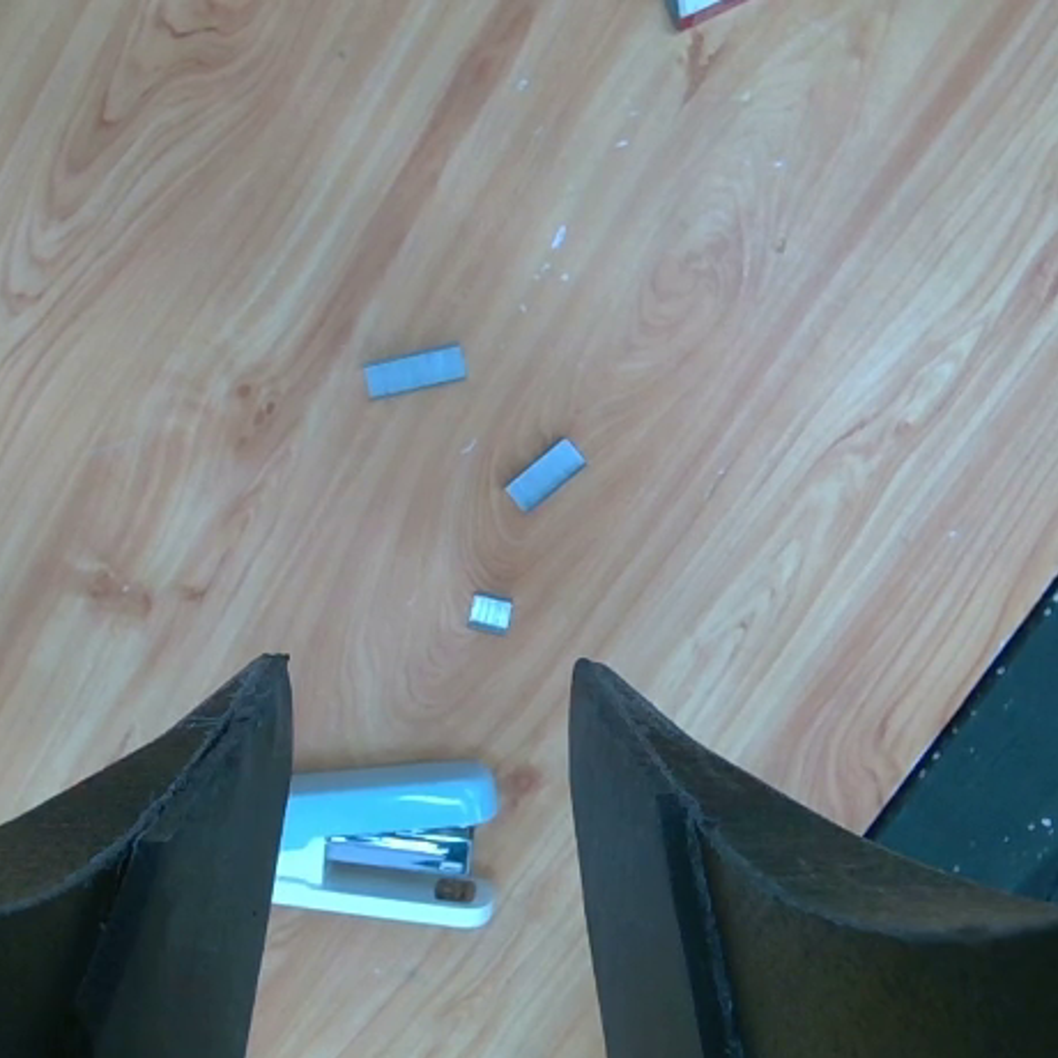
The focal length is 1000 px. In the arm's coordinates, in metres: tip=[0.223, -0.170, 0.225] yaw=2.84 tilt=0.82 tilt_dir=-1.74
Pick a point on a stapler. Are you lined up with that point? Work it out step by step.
Stapler: at (380, 822)
Going straight down, the gripper lands at: (507, 561)
Gap right in the picture ~ -0.041 m
Gap up in the picture ~ -0.091 m
Picture right, in the arm's axes = (cos(yaw), sin(yaw)) = (cos(2.84), sin(2.84)) = (-0.955, 0.297)
Picture up, in the arm's axes = (-sin(yaw), cos(yaw)) = (-0.297, -0.955)
Move = gap right * picture right + gap up * picture up = -0.041 * (-0.955, 0.297) + (-0.091) * (-0.297, -0.955) = (0.066, 0.075) m
Goal = tip + move = (0.223, -0.170) + (0.066, 0.075) = (0.289, -0.095) m
Distance to move = sqrt(0.066**2 + 0.075**2) = 0.100 m
Lined up (within 0.02 m)? 0.100 >= 0.02, so no
